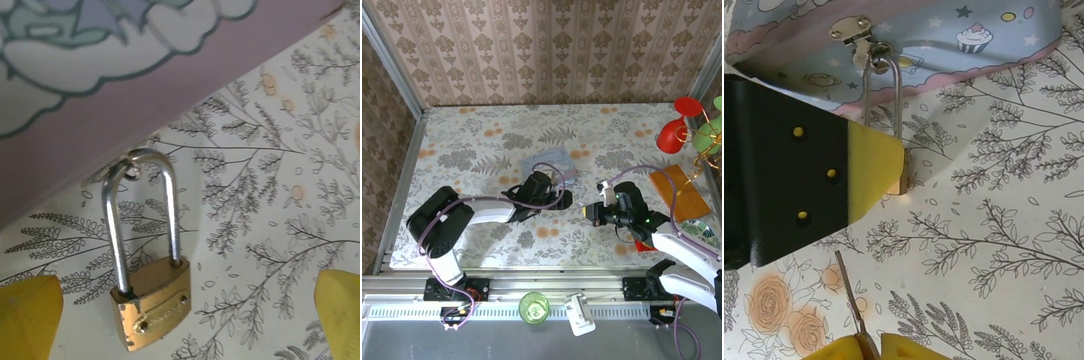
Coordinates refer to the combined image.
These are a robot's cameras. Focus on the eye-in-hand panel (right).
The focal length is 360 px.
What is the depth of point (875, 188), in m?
0.130
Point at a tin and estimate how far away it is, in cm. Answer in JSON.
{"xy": [972, 27], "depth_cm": 16.5}
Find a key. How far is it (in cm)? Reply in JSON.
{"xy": [850, 287], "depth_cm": 20.6}
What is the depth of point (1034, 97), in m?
0.179
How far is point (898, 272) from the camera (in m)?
0.196
